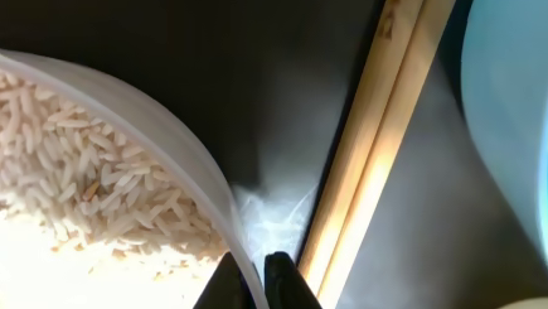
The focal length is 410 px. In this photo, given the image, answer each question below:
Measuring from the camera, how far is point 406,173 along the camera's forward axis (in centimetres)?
11.5

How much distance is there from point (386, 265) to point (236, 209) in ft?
0.175

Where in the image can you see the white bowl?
[168,140]

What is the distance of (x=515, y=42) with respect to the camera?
0.068 m

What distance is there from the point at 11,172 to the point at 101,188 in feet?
0.070

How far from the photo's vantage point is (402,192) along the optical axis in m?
0.117

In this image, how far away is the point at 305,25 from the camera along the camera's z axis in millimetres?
95

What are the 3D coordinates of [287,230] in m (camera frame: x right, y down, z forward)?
(0.004, 0.021, 0.118)

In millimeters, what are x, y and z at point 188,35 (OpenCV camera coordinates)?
(-20, -28, 93)

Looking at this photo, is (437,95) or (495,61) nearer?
(495,61)

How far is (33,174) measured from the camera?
0.315 feet

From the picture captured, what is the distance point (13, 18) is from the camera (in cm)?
8.7

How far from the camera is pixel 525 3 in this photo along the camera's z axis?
6.6 centimetres

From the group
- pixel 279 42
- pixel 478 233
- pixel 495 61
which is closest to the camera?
pixel 495 61

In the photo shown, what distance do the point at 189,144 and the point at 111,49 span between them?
29 mm

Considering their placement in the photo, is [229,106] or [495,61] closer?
[495,61]

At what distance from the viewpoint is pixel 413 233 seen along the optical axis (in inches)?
4.88

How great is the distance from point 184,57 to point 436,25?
0.059 m

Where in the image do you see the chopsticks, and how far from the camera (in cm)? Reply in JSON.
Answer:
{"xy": [388, 116], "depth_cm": 10.2}
